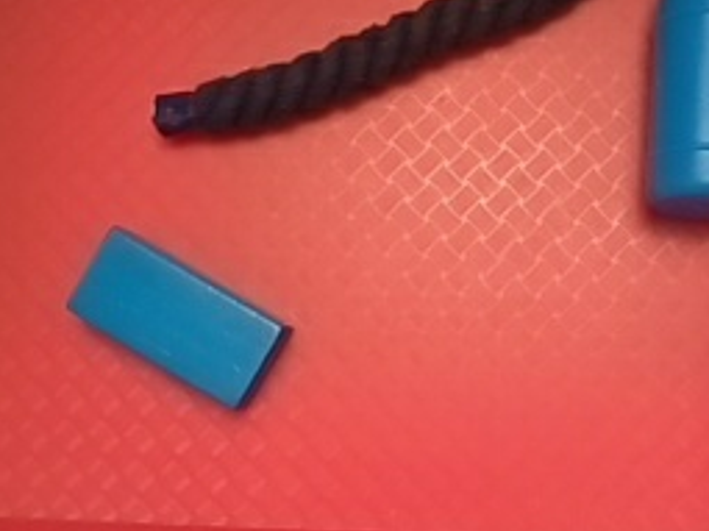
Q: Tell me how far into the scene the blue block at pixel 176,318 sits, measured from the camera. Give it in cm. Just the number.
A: 28.3
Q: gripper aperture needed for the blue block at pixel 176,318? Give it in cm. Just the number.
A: 3.1
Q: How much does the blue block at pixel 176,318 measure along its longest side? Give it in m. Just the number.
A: 0.064
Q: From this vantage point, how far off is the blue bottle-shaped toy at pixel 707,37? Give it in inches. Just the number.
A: 10.7
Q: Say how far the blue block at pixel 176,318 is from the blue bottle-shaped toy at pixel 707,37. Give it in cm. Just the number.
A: 18.2
